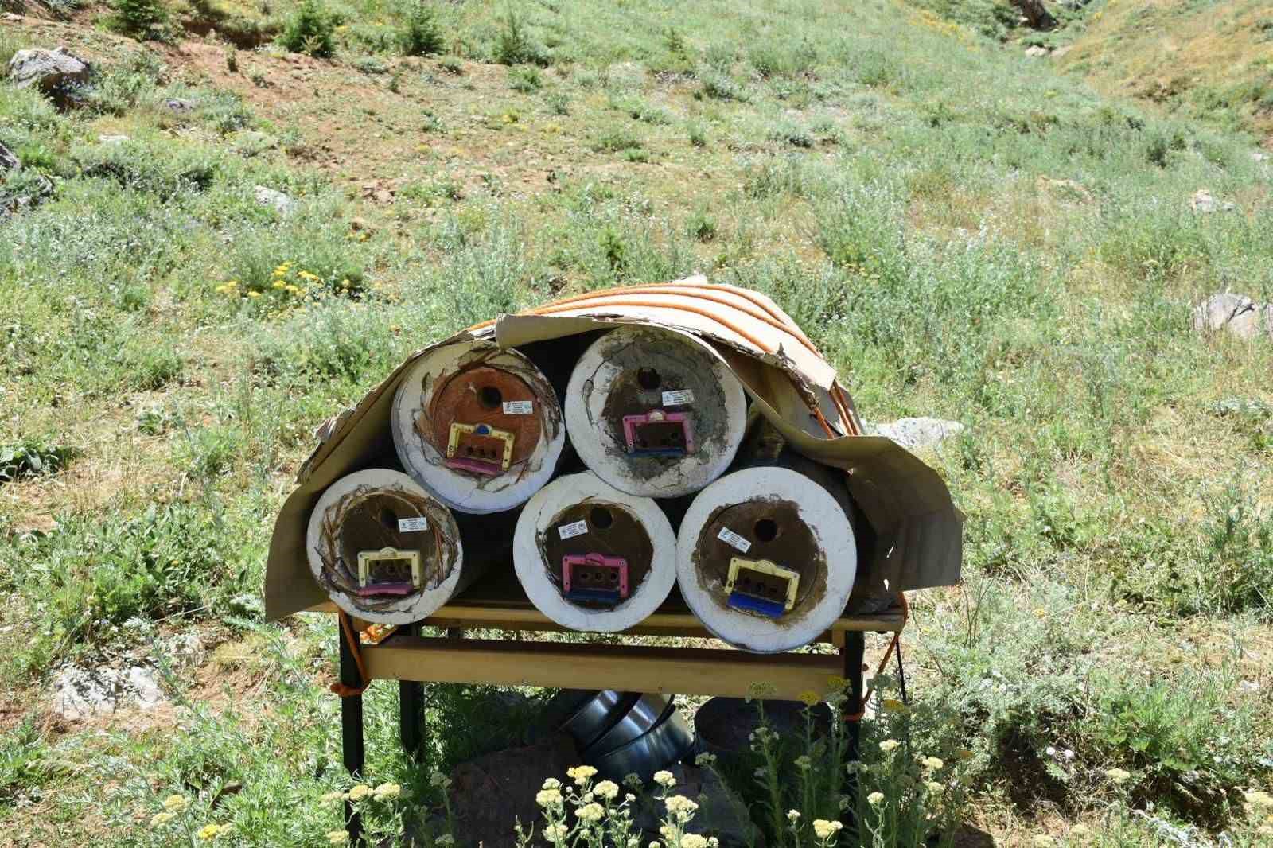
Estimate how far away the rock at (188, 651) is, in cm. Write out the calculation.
Endpoints: (166, 650), (206, 650)
Physical span ≈ 16.0 cm
Span in pixels = 206 − 166 = 40 px
Focal length ≈ 1020 px
Distance from the camera = focal length × physical span ÷ span in pixels = 1020 × 16.0 ÷ 40 = 408.0 cm
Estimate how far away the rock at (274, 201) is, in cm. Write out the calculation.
Endpoints: (253, 193), (294, 206)
Physical span ≈ 37.2 cm
Span in pixels = √((294 − 253)² + (206 − 193)²) = 43 px
Distance from the camera = focal length × physical span ÷ span in pixels = 1020 × 37.2 ÷ 43 = 882.4 cm
